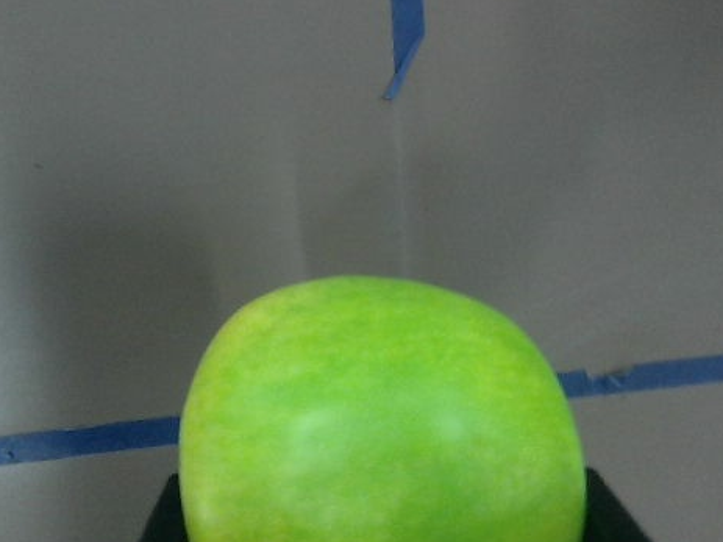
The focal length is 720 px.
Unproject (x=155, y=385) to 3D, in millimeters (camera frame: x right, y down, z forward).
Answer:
(-66, 37, 231)

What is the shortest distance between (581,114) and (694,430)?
0.118 meters

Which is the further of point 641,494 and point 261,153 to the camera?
point 641,494

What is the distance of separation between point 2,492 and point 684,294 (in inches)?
9.21

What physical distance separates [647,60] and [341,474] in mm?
173

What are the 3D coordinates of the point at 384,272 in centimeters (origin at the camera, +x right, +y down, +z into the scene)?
(0.7, 0.0, 23.2)

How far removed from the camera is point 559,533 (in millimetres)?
132

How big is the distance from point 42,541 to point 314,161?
15.4 centimetres

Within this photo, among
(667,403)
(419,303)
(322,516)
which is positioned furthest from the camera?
(667,403)

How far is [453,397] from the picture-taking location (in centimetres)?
12.8

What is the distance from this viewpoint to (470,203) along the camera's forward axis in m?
0.231

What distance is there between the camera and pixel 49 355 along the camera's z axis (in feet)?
0.737

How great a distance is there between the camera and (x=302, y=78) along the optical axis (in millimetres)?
215

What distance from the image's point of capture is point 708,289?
249 mm

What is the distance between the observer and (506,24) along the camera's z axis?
219 mm

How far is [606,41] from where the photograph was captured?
0.738 ft

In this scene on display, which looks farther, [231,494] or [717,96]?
[717,96]

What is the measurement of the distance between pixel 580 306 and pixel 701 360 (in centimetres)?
4.8

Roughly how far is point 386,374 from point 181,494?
4.7 centimetres

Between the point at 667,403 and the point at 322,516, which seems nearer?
the point at 322,516

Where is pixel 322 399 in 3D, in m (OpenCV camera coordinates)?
(-0.007, 0.022, 0.126)

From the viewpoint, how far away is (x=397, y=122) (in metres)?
0.222

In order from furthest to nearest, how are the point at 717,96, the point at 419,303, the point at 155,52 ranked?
the point at 717,96
the point at 155,52
the point at 419,303
